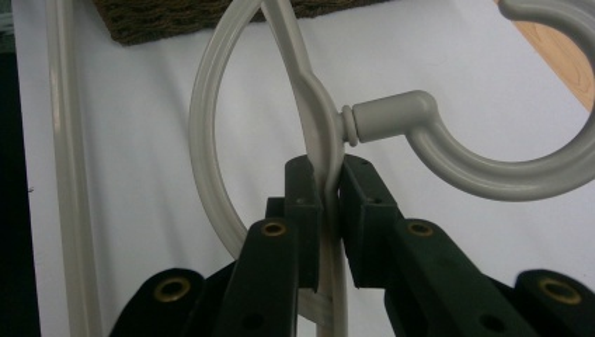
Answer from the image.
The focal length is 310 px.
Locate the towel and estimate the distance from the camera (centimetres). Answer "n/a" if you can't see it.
n/a
